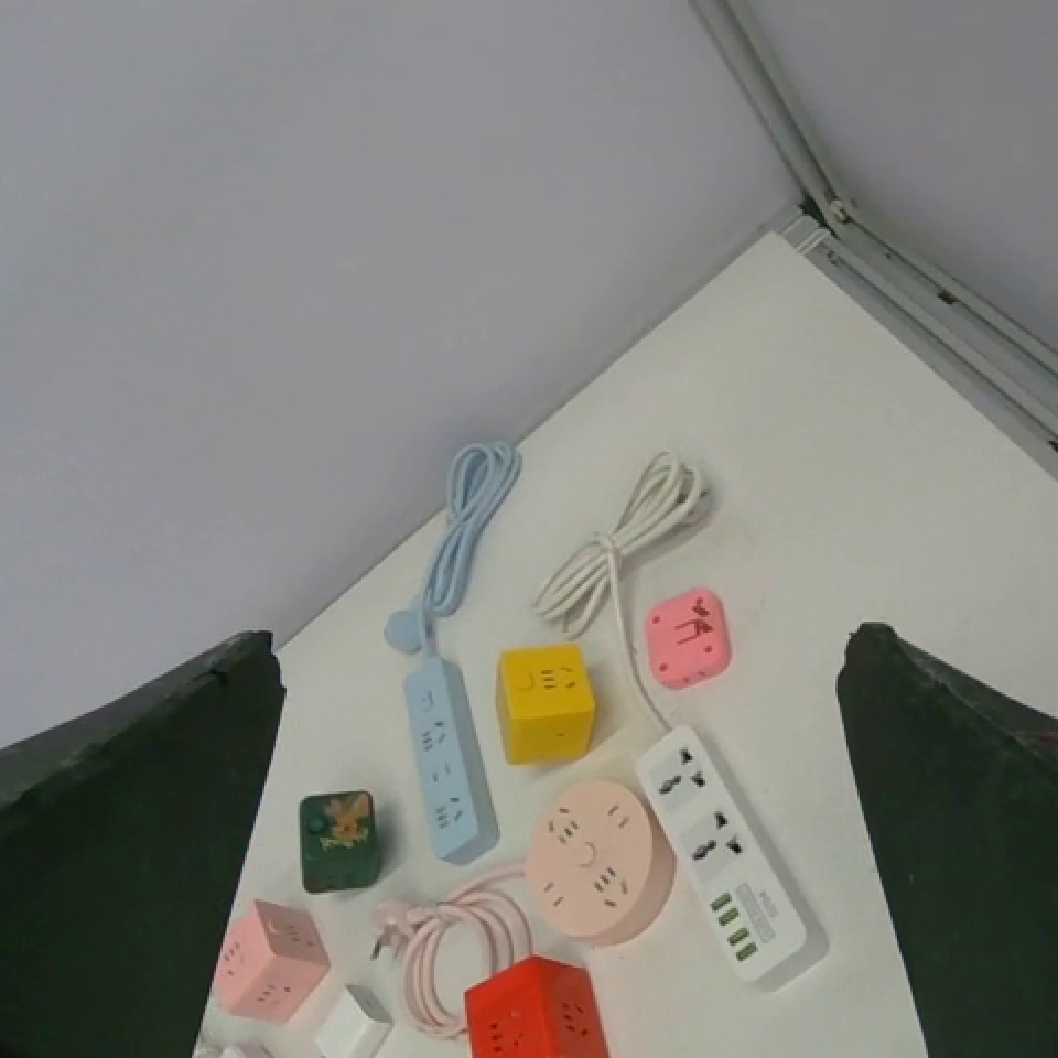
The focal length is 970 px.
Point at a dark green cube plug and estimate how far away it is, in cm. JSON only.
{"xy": [340, 838], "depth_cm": 72.3}
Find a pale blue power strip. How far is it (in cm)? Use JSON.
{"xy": [457, 805], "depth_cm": 70.7}
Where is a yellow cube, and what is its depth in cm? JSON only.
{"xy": [547, 704], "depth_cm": 65.6}
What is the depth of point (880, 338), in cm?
73.0
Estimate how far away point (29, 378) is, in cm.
76.1
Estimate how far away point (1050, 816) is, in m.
0.086
